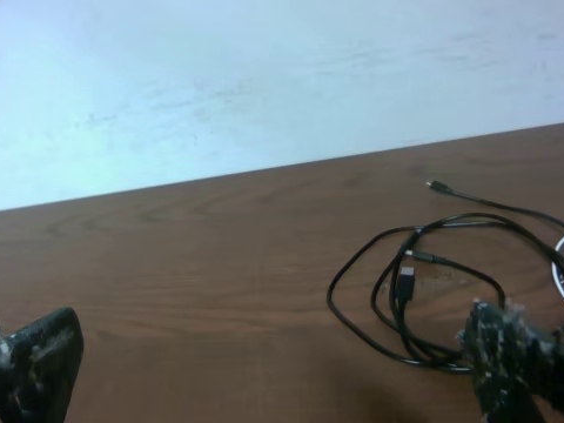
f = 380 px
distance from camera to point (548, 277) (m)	0.353
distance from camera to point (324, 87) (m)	0.572
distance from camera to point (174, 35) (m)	0.552
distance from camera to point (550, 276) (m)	0.353
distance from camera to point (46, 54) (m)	0.584
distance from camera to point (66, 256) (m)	0.561
